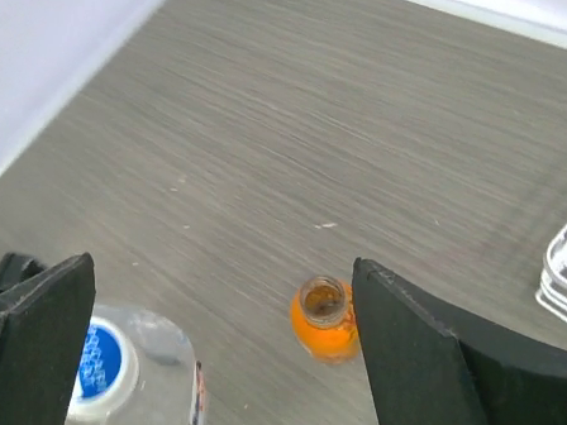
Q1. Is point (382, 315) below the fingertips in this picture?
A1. Yes.

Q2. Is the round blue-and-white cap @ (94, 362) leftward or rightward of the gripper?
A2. Left.

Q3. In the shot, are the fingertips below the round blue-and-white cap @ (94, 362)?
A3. No.

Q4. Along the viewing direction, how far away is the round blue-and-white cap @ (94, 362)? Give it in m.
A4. 0.183 m.

